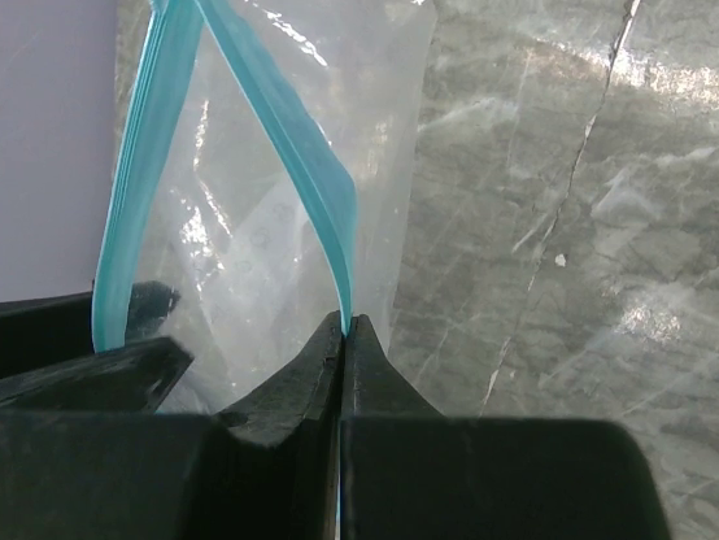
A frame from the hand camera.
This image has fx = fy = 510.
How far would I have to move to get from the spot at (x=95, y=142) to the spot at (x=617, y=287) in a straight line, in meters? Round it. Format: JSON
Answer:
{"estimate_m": 0.58}
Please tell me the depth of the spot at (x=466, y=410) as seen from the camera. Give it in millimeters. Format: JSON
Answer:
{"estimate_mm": 268}
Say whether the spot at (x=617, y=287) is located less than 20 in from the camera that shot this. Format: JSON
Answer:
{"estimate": true}
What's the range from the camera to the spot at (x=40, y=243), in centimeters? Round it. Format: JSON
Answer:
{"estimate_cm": 59}
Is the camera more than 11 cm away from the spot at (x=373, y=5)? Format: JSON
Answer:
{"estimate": true}
